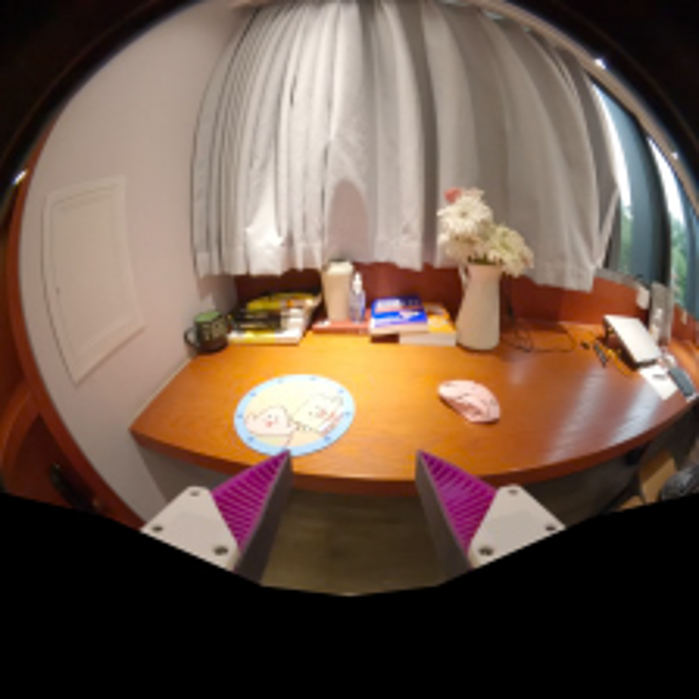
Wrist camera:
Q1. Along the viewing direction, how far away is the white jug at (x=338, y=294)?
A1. roughly 731 mm

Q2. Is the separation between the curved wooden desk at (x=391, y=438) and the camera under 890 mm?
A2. yes

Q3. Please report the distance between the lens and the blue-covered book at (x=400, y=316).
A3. roughly 693 mm

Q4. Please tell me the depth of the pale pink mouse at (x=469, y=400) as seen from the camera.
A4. roughly 428 mm

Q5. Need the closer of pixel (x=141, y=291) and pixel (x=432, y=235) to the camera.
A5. pixel (x=141, y=291)

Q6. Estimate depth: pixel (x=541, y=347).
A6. roughly 629 mm

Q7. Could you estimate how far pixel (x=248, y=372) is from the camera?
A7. roughly 593 mm

